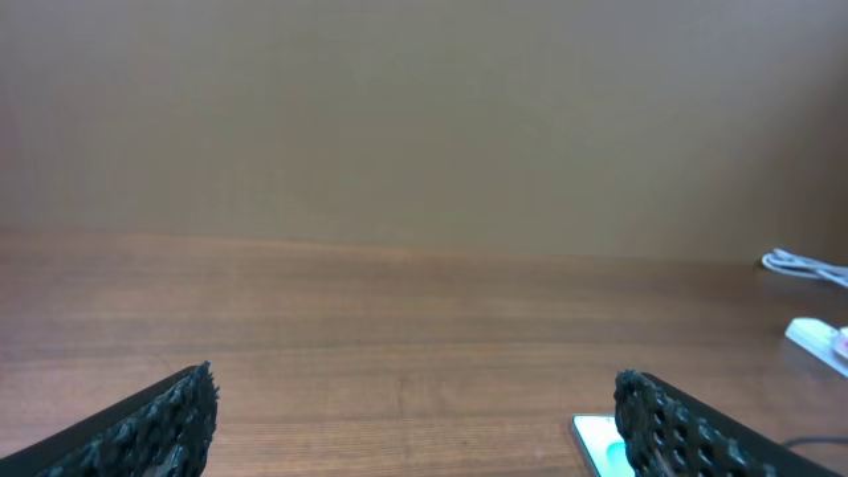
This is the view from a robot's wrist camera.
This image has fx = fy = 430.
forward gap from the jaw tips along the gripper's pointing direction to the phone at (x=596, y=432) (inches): 7.2
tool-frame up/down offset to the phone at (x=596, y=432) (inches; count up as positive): -9.1
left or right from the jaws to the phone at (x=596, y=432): right
